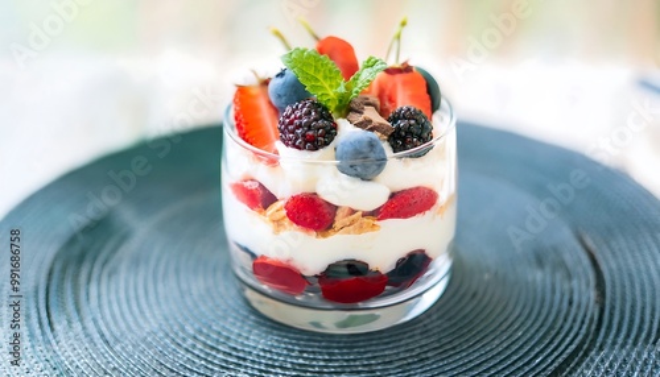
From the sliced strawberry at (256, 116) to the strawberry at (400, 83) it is 0.05 metres.
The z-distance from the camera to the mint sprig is 0.44 metres.
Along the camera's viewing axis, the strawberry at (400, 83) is 0.45 metres out.
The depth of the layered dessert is 0.42 metres.
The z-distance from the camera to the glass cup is 0.42 metres.
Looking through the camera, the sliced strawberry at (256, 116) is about 0.45 metres away.
